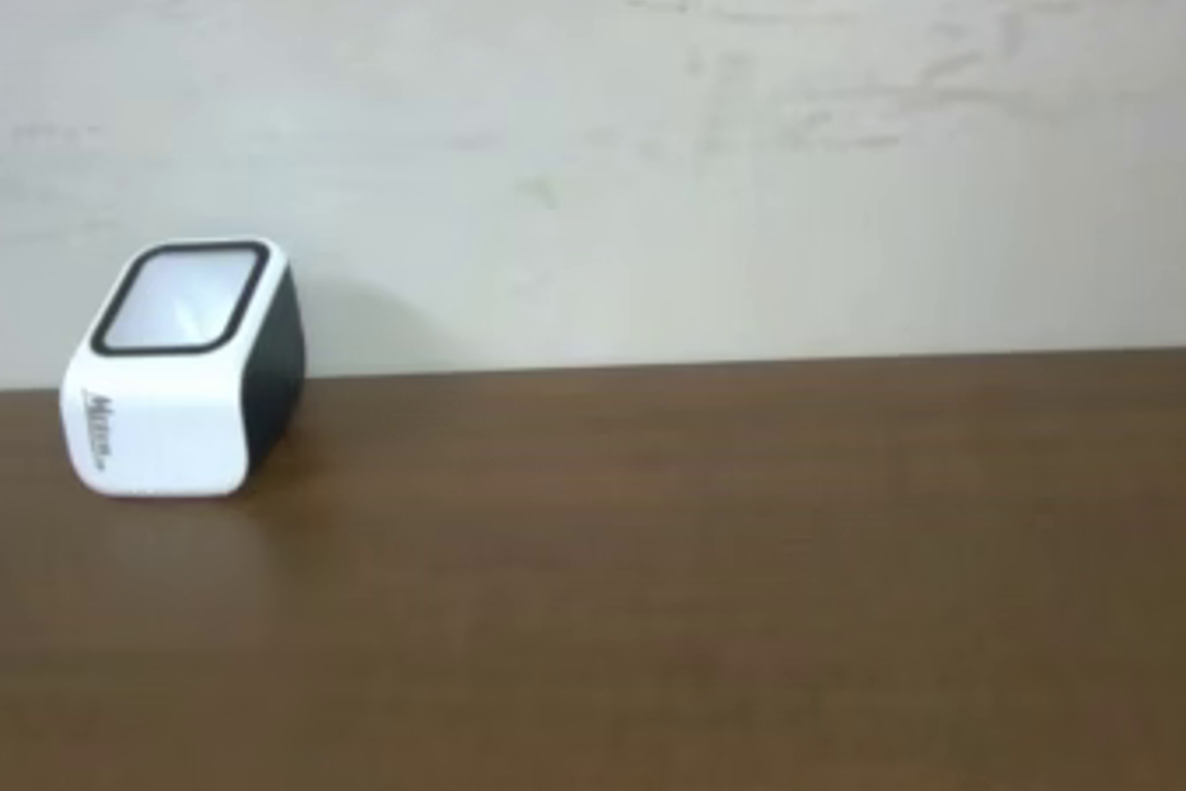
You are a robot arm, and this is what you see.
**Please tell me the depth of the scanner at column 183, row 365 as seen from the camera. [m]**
0.517 m

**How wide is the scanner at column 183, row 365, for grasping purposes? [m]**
0.115 m

